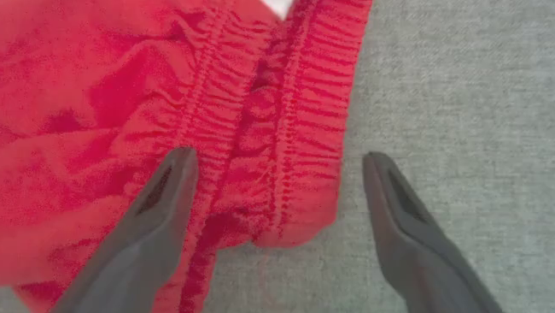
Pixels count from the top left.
Operator: Distance of pixel (x=402, y=304) from the lens? I need it in centimetres.
Robot: 11.8 cm
Operator: Distance of pixel (x=166, y=59) from the lens? I need it in centimetres.
Robot: 11.7 cm
Operator: Distance of pixel (x=271, y=153) from the lens? I need it in centimetres.
Robot: 11.6 cm
Operator: Distance of pixel (x=9, y=163) from the lens? I need it in centimetres.
Robot: 12.2 cm
